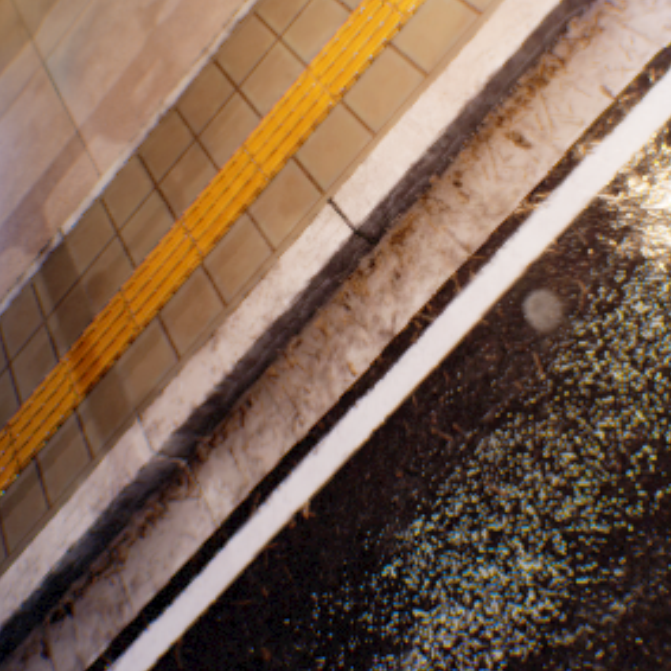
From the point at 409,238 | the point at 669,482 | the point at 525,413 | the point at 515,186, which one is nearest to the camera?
the point at 669,482

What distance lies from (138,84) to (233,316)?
6.24 ft

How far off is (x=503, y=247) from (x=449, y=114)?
1.96 feet

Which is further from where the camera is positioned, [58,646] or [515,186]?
[58,646]

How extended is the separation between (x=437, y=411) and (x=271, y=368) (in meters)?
0.89

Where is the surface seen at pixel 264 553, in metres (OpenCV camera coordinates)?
(-0.28, 0.88, 3.37)

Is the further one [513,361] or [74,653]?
[74,653]

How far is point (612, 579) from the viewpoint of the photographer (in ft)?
8.15

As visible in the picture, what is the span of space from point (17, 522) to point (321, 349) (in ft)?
6.16

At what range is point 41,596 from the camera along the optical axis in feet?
13.0

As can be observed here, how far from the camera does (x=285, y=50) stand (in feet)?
12.3

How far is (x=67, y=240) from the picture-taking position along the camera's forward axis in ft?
14.8

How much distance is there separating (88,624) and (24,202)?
2588 millimetres

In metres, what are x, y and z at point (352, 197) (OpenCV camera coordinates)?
(0.08, -0.61, 3.24)

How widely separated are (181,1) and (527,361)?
319 centimetres

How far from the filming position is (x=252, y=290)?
348 cm

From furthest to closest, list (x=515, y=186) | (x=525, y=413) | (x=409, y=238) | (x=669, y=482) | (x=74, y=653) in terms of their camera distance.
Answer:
1. (x=74, y=653)
2. (x=409, y=238)
3. (x=515, y=186)
4. (x=525, y=413)
5. (x=669, y=482)

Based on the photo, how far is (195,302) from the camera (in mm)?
3698

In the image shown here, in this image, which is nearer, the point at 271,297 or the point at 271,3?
the point at 271,297

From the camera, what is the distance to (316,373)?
340 cm

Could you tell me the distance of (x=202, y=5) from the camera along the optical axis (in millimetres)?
4323

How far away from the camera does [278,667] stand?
3.19m

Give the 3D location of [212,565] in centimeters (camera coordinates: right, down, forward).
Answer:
(-52, 96, 353)
